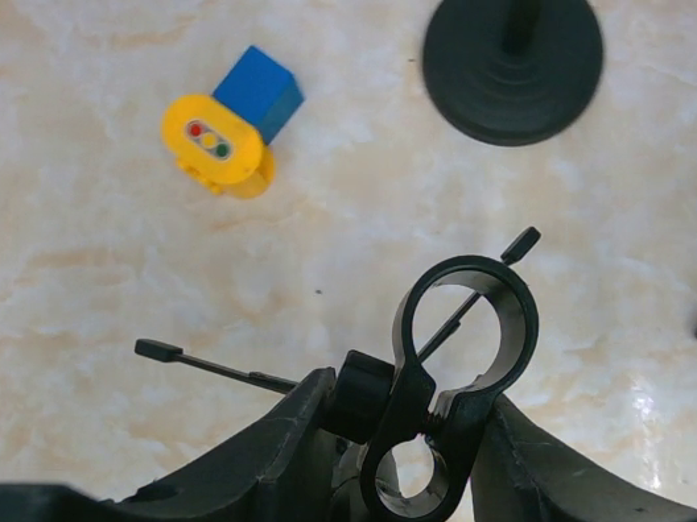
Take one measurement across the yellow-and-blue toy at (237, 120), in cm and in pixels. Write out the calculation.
True span ≈ 8.1 cm
Opposite edges: (195, 179), (279, 64)
Span in pixels = √((279 - 195)² + (179 - 64)²) = 142 px
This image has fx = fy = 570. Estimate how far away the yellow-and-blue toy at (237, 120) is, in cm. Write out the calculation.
Depth = focal length × true span / span in pixels = 570 × 8.1 / 142 = 32.5 cm
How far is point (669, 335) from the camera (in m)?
0.334
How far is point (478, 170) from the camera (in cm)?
34.6
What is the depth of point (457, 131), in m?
0.349
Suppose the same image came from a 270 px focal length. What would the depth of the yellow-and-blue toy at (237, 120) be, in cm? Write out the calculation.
Depth = focal length × true span / span in pixels = 270 × 8.1 / 142 = 15.4 cm
